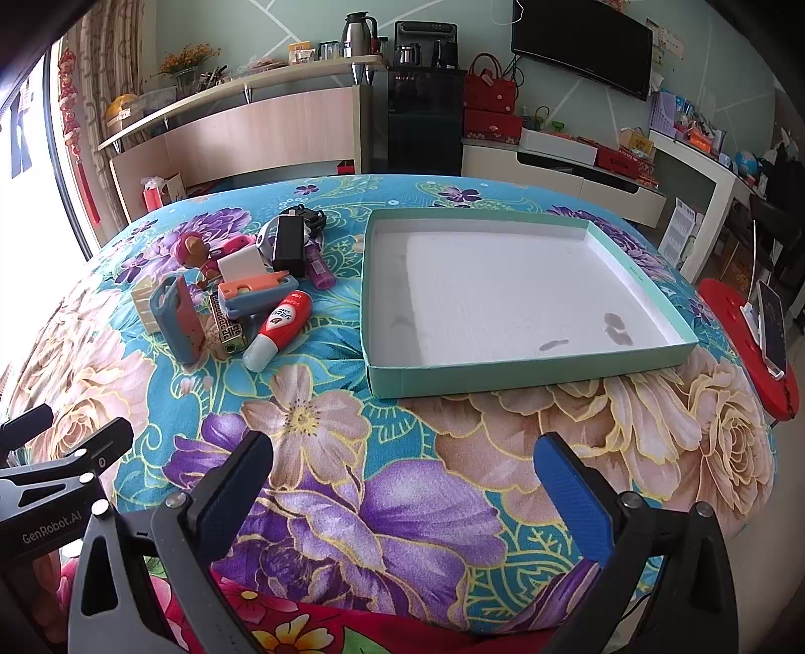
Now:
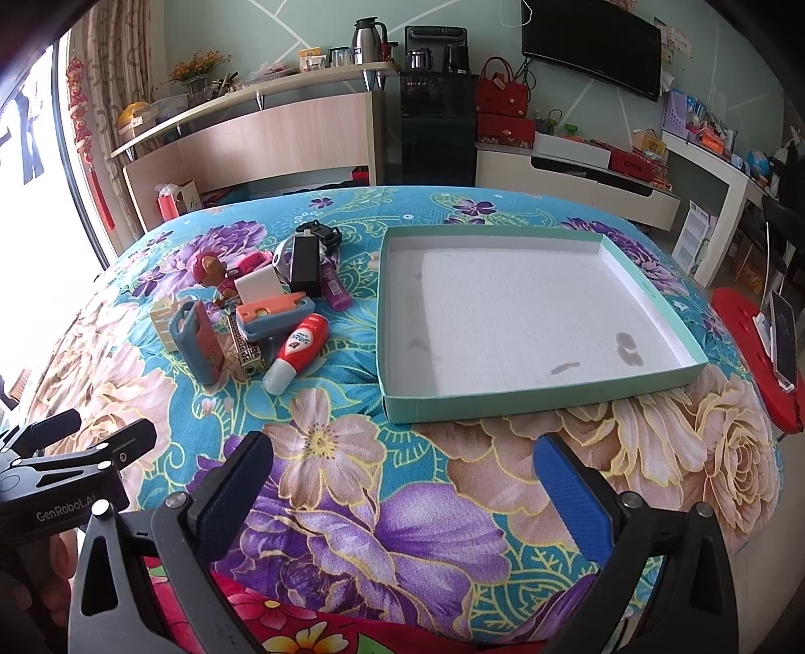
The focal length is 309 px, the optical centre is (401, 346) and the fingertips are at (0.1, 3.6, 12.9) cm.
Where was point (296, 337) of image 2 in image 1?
[278, 313]
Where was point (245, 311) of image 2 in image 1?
[227, 288]
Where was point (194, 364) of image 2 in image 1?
[175, 343]
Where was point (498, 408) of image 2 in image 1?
[487, 382]
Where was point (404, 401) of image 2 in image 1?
[389, 371]
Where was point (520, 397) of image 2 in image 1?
[509, 370]
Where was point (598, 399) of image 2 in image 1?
[589, 375]
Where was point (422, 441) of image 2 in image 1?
[408, 416]
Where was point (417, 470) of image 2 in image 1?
[403, 446]
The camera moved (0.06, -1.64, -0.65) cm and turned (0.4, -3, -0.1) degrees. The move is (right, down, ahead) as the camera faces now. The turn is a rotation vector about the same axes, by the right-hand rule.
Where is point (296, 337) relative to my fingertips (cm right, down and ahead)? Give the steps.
In image 1: (278, 313)
Lens distortion: too large to triangulate
Depth ≈ 23.1 cm
Right of the camera ≈ -8.2 cm
Down from the camera ≈ -0.7 cm
Offset = (right, down, depth) - fingertips = (-8.2, -0.7, 23.1) - (0.1, 3.6, 12.9) = (-8.3, -4.3, 10.2) cm
Would the fingertips close on that exact spot? no
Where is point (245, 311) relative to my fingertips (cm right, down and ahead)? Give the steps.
In image 1: (227, 288)
Lens distortion: too large to triangulate
Depth ≈ 23.3 cm
Right of the camera ≈ -13.0 cm
Down from the camera ≈ -2.9 cm
Offset = (right, down, depth) - fingertips = (-13.0, -2.9, 23.3) - (0.1, 3.6, 12.9) = (-13.1, -6.5, 10.4) cm
Would the fingertips close on that exact spot? no
